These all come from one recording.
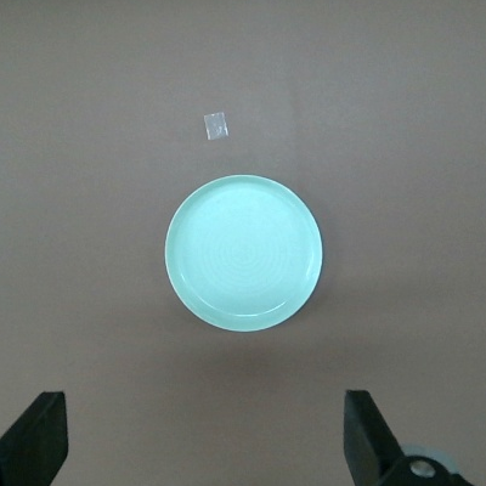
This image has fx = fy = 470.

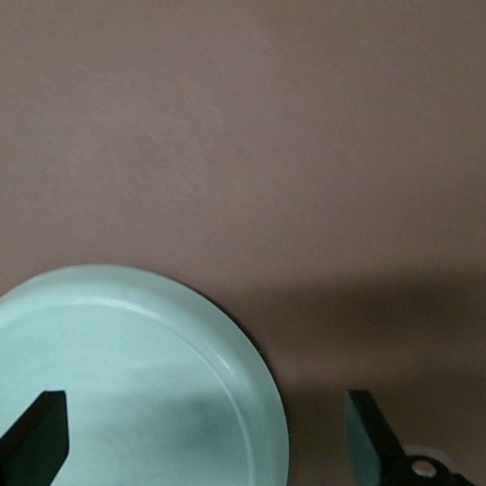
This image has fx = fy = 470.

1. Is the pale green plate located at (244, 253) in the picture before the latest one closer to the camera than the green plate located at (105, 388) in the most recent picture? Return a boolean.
false
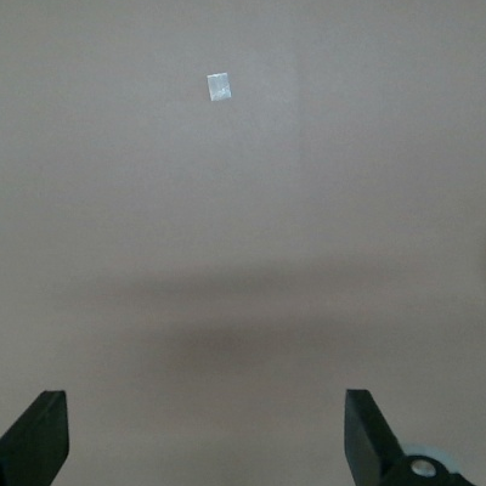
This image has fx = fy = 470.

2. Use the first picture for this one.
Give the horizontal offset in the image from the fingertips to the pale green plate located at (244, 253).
right by 0.8 in
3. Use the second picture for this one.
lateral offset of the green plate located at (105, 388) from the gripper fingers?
left by 2.0 in
